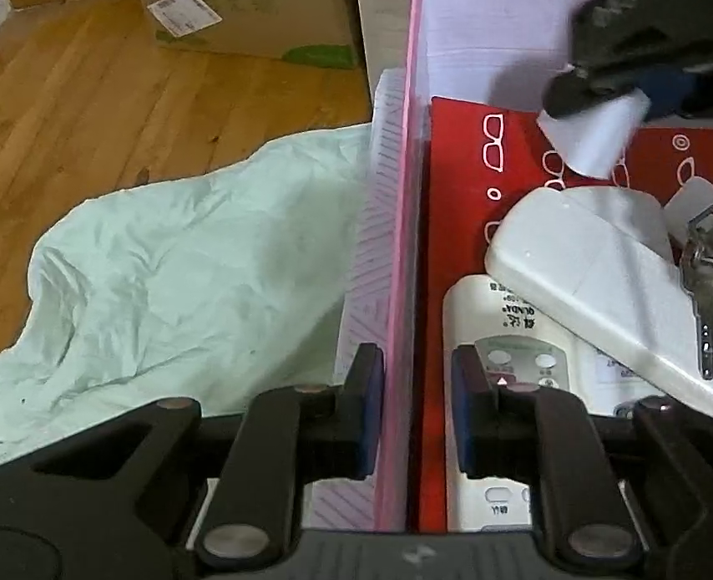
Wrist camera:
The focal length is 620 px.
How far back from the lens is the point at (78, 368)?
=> ~24.5in
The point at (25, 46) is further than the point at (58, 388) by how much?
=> ~16.4in
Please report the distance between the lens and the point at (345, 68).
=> ~33.7in
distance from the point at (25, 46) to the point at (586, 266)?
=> ~46.6in
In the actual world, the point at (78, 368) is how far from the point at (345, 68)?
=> ~21.5in
